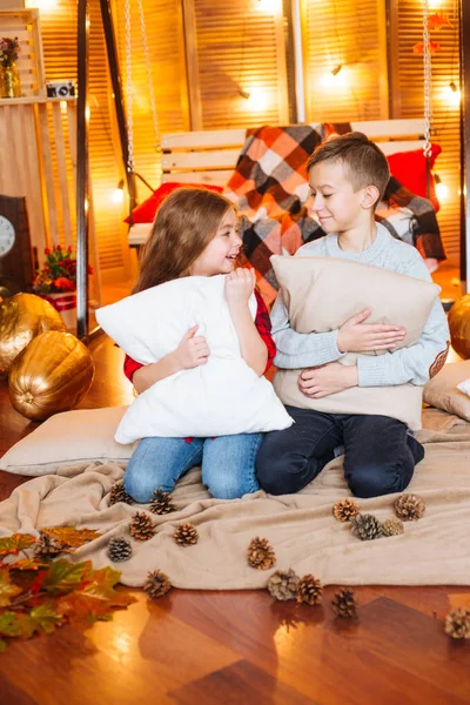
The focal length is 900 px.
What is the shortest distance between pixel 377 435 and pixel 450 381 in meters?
0.61

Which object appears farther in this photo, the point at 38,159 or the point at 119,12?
the point at 119,12

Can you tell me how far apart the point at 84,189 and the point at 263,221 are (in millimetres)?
809

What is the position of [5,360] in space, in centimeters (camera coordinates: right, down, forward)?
(-81, 3, 317)

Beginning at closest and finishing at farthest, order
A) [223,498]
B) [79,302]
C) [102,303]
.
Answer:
1. [223,498]
2. [79,302]
3. [102,303]

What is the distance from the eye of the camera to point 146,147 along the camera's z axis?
17.1 feet

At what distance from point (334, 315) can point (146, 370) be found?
1.41 ft

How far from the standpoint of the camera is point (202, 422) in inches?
74.3

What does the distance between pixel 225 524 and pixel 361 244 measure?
718 mm

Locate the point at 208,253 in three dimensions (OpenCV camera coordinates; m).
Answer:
(-0.06, -0.22, 1.98)

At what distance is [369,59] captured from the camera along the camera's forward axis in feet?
15.9

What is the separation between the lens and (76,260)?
3908mm

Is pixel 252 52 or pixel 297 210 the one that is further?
pixel 252 52

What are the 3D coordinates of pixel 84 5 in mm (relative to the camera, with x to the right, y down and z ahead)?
(-642, -1475, 3814)

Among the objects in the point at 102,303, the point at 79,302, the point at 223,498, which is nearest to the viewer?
the point at 223,498

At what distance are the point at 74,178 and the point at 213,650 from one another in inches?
126

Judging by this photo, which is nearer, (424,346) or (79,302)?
(424,346)

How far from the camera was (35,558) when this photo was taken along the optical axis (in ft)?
5.33

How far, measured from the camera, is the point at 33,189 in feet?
13.8

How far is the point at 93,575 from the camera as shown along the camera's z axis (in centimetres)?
152

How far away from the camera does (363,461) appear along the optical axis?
182 centimetres

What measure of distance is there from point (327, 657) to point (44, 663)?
0.41m

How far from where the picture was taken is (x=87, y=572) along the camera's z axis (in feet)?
5.02
